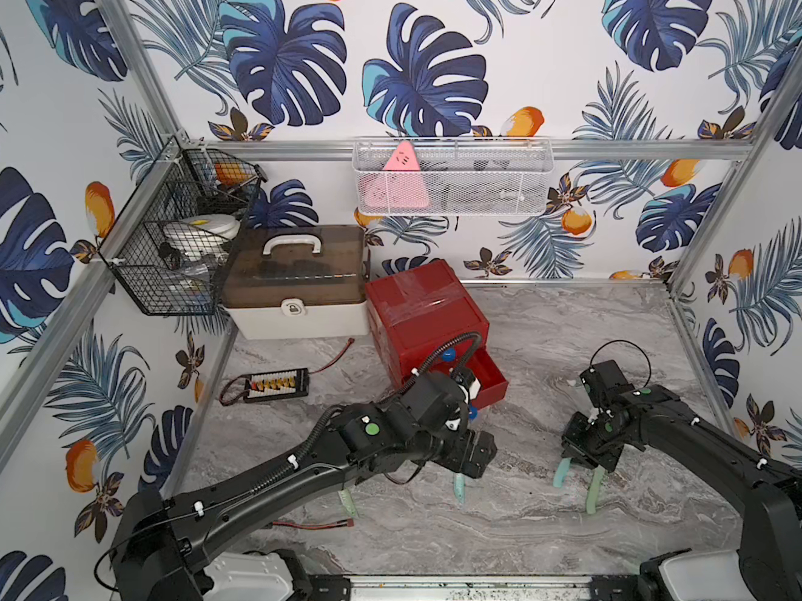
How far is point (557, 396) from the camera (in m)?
1.02
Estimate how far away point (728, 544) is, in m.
0.82
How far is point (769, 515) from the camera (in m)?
0.43
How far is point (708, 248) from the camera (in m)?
1.13
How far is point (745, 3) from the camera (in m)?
0.76
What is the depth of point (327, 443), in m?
0.50
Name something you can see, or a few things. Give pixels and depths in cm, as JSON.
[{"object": "brown lid white storage box", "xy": [295, 282], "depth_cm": 102.1}, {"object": "black wire basket", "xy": [171, 252], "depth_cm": 84.5}, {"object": "white item in basket", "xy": [206, 238], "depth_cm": 81.7}, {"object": "pink triangle sign", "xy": [404, 161], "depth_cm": 90.1}, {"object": "red black cable", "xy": [348, 521], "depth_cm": 84.7}, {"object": "black orange battery charger", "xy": [276, 385], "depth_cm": 101.3}]
